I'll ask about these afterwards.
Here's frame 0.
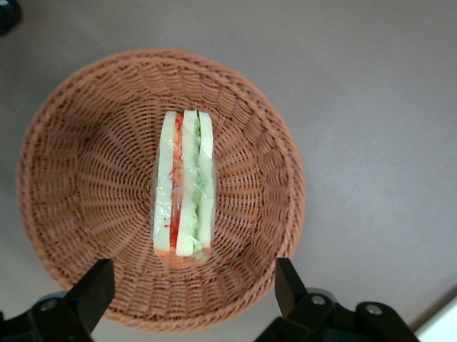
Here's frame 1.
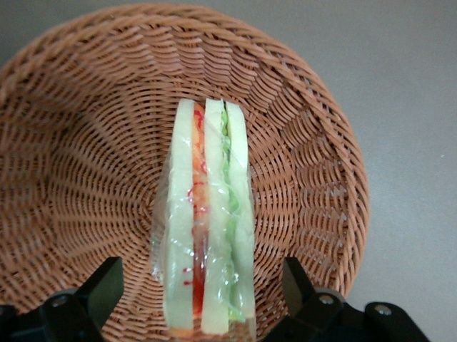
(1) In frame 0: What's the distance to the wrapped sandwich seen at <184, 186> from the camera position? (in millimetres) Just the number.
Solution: 228
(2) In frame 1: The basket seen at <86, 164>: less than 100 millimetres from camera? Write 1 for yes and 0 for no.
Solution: 0
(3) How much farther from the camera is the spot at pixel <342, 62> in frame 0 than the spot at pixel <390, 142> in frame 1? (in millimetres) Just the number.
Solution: 60
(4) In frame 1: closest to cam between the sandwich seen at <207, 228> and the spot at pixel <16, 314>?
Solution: spot at pixel <16, 314>
